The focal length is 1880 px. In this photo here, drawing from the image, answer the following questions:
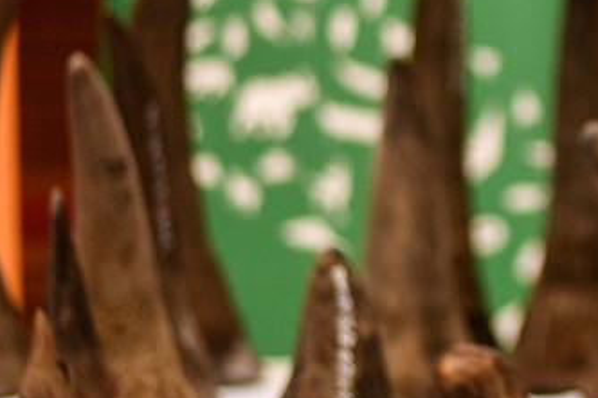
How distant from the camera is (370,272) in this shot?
8.89ft

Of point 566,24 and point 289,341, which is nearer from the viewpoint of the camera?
point 566,24

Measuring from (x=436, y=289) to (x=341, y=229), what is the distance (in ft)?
3.31

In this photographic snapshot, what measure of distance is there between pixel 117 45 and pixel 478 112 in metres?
1.02

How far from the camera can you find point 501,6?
143 inches

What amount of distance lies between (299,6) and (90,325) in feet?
5.26

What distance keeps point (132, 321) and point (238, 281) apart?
1211 millimetres

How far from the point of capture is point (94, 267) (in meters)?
2.48

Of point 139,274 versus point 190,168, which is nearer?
point 139,274

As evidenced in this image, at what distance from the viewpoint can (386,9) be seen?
3691mm

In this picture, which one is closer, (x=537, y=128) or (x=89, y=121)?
(x=89, y=121)

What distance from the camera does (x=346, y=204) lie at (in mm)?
3687

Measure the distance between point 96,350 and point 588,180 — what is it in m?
0.98

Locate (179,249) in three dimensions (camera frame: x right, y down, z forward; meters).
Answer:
(-0.18, 0.08, 2.90)

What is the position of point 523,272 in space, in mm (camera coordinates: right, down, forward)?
(434, 143, 3631)

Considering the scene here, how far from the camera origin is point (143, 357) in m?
2.46

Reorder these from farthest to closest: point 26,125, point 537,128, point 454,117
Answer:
point 26,125 → point 537,128 → point 454,117

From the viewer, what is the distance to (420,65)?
2893 mm

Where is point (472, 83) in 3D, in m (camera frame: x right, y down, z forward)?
(0.34, -0.22, 3.62)

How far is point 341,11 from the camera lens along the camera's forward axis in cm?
370

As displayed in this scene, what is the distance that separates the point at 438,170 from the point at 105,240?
514mm

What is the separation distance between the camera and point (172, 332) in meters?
2.56

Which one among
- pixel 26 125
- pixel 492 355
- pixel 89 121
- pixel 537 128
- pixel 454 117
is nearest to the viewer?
pixel 492 355
